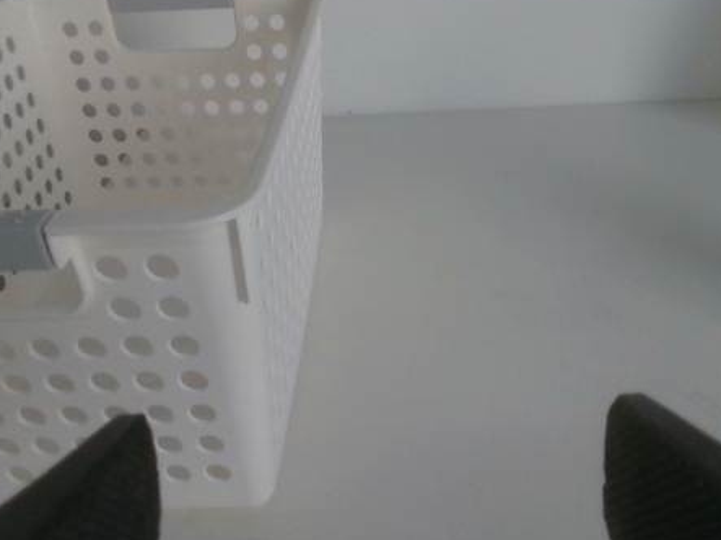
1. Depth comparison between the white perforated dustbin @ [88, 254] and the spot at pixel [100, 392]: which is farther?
spot at pixel [100, 392]
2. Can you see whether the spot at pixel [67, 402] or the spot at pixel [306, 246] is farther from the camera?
spot at pixel [306, 246]
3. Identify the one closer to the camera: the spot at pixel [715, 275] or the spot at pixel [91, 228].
spot at pixel [91, 228]
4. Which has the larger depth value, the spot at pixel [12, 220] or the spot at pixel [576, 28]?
spot at pixel [576, 28]
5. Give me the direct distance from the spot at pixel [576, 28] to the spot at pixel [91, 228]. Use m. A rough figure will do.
0.50
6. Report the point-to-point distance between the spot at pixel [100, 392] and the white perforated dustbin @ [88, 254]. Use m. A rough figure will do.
0.06
